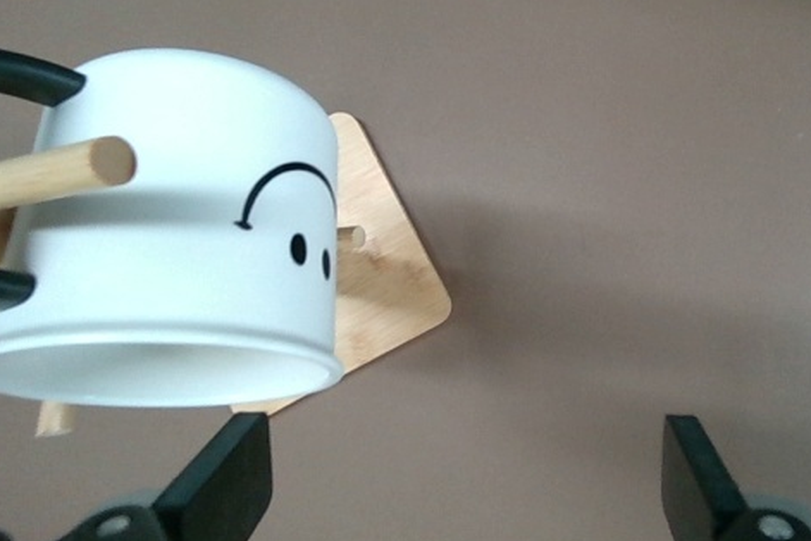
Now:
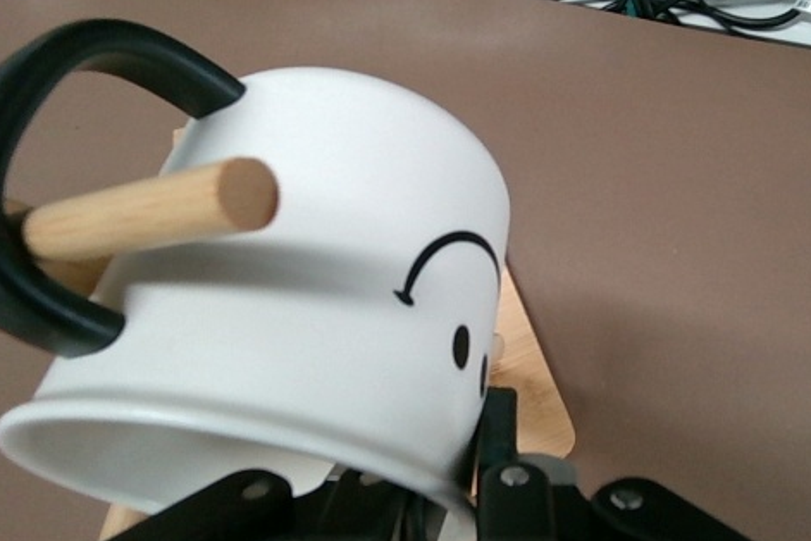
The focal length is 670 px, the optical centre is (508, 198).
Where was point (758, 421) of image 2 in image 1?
[601, 275]
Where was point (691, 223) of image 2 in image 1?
[540, 112]
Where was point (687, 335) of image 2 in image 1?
[541, 210]
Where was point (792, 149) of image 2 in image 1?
[625, 41]
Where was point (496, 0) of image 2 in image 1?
out of view
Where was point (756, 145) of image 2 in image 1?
[594, 39]
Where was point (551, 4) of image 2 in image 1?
out of view
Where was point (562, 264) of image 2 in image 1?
[429, 158]
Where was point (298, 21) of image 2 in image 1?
out of view
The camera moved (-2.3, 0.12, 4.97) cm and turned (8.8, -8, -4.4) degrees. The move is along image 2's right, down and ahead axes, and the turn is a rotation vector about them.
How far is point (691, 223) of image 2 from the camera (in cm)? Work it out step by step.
Same point in image 1: (540, 112)
Lens distortion: small
Without the rotation = (540, 112) rotated by (-8.8, 8, 4.4) degrees = (637, 221)
Shift in x = 637 - 691 = -54 px
Pixels from centre = 637 - 508 = 129 px
Depth = (focal length × move right - pixels from centre × move ahead) / shift = (670 × (-2.3) - 129 × 4.97) / (-54) = (-1541 - 641.13) / (-54) = -2182.13 / (-54) = 40.4 cm
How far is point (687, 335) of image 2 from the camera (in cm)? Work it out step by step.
Same point in image 1: (541, 210)
Lens distortion: small
Without the rotation = (541, 210) rotated by (-8.8, 8, 4.4) degrees = (632, 321)
Shift in x = 632 - 687 = -55 px
Pixels from centre = 632 - 508 = 124 px
Depth = (focal length × move right - pixels from centre × move ahead) / shift = (670 × (-2.3) - 124 × 4.97) / (-55) = (-1541 - 616.28) / (-55) = -2157.28 / (-55) = 39.2 cm
